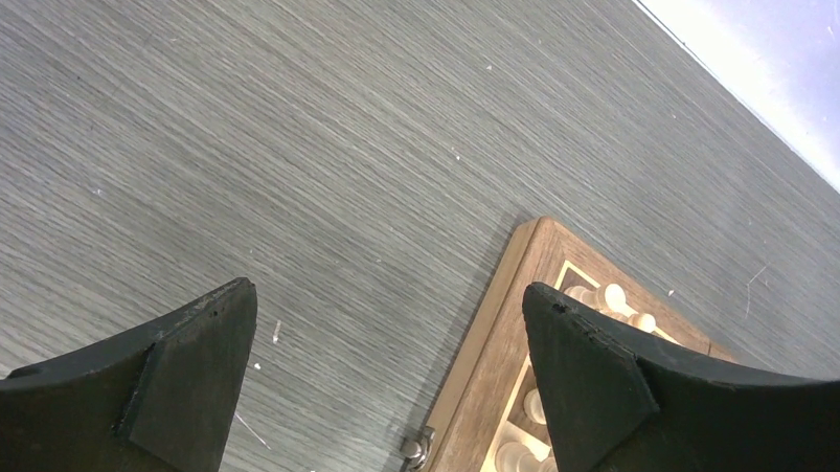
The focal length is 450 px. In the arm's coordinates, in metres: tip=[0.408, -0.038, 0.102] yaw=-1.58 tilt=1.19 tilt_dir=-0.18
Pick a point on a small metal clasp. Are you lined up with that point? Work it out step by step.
Small metal clasp: at (416, 448)
Going straight down, the gripper lands at: (325, 319)
Offset right in the picture ≈ 0.046 m
Offset up in the picture ≈ -0.060 m
Picture right, in the arm's axes = (cos(yaw), sin(yaw)) = (cos(-1.58), sin(-1.58)) = (-0.009, -1.000)
Picture up, in the arm's axes = (-sin(yaw), cos(yaw)) = (1.000, -0.009)
Move = offset right * picture right + offset up * picture up = 0.046 * (-0.009, -1.000) + (-0.060) * (1.000, -0.009) = (-0.060, -0.045) m
Target = tip + move = (0.408, -0.038) + (-0.060, -0.045) = (0.348, -0.083) m
Length of the move = sqrt((-0.060)^2 + (-0.045)^2) = 0.075 m
Lined up (within 0.02 m)? 0.075 >= 0.02, so no
